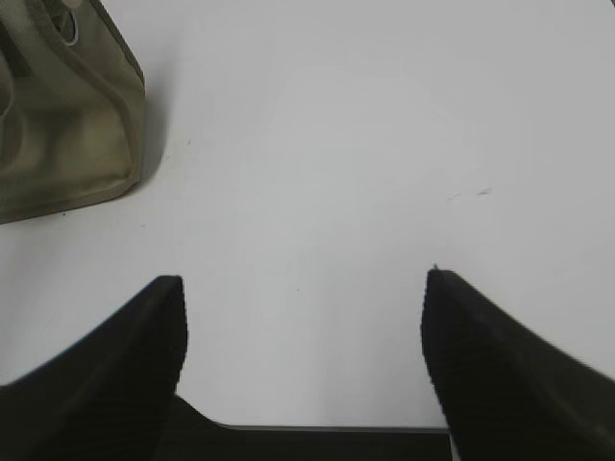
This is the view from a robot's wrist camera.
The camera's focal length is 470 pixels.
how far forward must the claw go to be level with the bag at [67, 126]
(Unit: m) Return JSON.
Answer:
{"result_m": 0.320}
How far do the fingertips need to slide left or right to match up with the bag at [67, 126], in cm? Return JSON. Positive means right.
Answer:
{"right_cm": -20.4}
